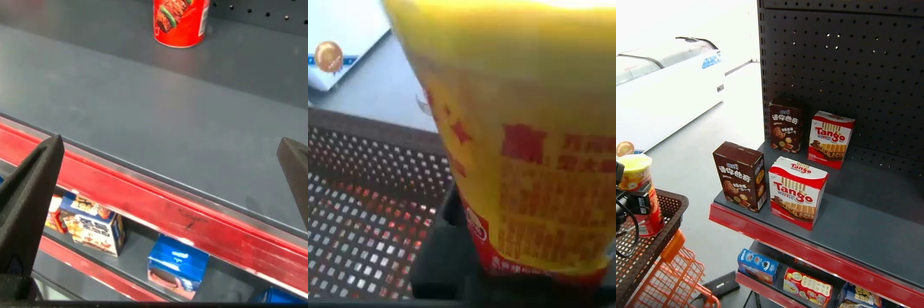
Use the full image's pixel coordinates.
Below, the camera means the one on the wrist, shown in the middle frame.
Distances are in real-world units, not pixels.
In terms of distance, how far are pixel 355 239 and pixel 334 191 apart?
0.204 ft

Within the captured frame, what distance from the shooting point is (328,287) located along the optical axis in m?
0.259

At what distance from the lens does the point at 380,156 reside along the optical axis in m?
0.259

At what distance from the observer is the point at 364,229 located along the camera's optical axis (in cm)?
28.2

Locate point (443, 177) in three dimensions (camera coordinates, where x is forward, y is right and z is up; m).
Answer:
(0.244, -0.015, -0.020)

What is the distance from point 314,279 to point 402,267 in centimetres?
8.0

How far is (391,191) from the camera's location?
28.9cm

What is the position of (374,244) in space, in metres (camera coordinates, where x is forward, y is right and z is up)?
(0.271, -0.080, -0.084)

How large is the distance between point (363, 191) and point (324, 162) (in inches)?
1.89

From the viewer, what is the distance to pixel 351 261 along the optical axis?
0.267 m

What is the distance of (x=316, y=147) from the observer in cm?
29.0

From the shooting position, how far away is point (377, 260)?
0.262 m

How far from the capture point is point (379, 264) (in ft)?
0.851

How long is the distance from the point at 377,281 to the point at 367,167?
0.101m

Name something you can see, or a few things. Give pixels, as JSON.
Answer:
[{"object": "chip can", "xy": [565, 162]}]
